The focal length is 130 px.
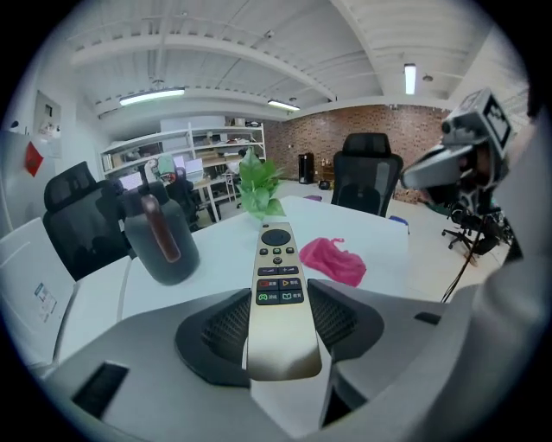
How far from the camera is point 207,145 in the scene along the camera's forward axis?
2.47 m

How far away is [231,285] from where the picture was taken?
0.820 feet

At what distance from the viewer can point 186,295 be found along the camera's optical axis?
0.731 ft

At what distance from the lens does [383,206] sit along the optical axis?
29.09 inches

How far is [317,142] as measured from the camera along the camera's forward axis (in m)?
3.93

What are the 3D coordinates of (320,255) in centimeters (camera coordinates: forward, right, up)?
(27.6, 9.8, -7.7)

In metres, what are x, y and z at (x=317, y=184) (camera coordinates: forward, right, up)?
(4.339, 1.449, 1.270)

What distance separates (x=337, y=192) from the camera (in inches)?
39.21

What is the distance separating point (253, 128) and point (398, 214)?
3.96 meters

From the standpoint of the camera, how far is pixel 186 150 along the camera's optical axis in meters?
2.19

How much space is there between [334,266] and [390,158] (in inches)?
36.01

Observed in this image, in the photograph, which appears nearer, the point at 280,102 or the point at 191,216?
the point at 191,216

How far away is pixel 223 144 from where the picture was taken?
8.697 feet

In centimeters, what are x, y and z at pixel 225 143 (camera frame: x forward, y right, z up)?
(271.9, -119.9, 184.8)

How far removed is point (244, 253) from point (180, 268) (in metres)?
0.16

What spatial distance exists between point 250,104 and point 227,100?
808mm

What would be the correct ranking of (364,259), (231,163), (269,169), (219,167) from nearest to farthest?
(364,259), (269,169), (231,163), (219,167)

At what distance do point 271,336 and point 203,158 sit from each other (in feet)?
10.69

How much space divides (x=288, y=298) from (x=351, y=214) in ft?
1.63

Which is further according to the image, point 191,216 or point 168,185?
point 191,216

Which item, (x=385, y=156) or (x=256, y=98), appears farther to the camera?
(x=256, y=98)

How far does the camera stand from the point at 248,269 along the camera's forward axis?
0.29m

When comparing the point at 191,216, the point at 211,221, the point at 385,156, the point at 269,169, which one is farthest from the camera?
the point at 211,221
